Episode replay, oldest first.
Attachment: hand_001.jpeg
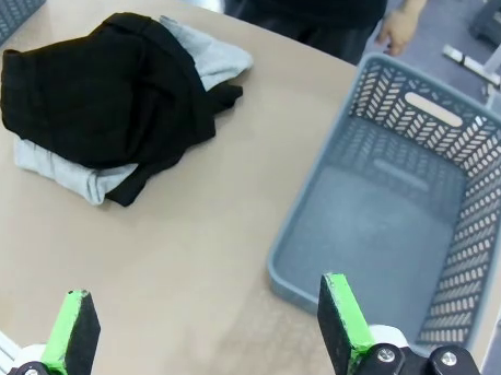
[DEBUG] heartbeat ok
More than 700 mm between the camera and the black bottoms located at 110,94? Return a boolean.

false

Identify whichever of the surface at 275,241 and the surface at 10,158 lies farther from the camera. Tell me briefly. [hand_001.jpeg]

The surface at 10,158.

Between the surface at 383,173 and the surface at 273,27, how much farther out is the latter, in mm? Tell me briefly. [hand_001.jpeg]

I'd say 289 mm.

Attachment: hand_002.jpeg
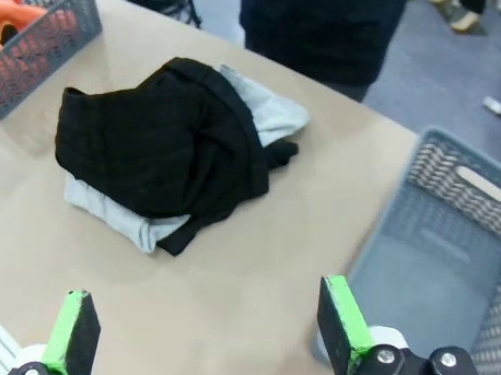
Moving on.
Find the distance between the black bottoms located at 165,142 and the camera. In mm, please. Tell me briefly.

Somewhere near 425 mm.

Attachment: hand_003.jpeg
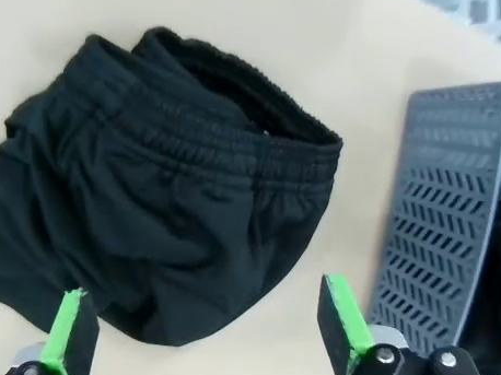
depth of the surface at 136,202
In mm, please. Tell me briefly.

Its depth is about 218 mm.

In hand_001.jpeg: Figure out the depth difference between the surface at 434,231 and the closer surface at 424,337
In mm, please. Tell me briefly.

Approximately 72 mm.

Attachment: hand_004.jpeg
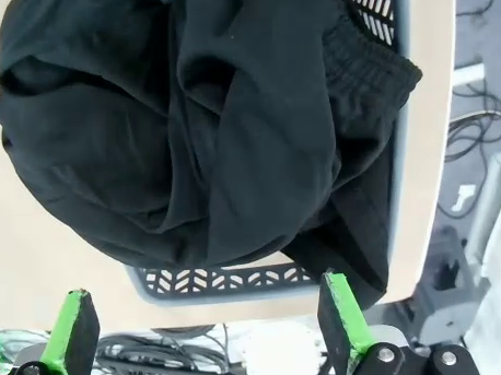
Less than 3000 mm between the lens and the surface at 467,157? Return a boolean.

true

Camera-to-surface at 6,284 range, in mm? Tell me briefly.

The depth is 516 mm.

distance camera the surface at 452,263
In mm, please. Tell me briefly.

Looks like 1731 mm.

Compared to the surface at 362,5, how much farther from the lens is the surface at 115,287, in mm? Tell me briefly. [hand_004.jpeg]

Looks like 250 mm.

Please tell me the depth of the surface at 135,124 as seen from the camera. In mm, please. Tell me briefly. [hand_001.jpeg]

I'd estimate 451 mm.

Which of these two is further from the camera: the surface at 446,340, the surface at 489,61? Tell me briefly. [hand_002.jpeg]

I think the surface at 489,61.

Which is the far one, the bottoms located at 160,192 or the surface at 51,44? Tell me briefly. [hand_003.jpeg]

It's the surface at 51,44.

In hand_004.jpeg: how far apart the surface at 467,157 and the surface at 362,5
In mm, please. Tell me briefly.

Best guess: 1473 mm.

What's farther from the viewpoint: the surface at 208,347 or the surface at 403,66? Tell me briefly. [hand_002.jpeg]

The surface at 403,66 is further away.

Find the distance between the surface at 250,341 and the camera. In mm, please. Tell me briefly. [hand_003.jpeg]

Estimated at 351 mm.

